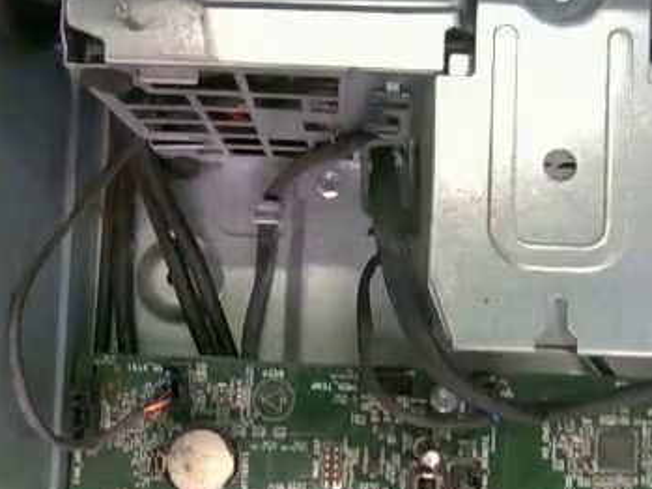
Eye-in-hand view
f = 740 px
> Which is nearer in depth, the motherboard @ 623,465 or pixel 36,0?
It's pixel 36,0.
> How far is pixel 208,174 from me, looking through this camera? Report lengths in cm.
About 24.2 centimeters.
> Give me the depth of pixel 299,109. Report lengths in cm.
It's about 17.7 centimeters away.
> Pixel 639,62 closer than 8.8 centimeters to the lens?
No
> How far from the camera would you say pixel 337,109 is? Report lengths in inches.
Pixel 337,109 sits about 6.9 inches away.
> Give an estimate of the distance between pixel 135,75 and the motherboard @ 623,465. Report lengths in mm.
About 173 millimeters.
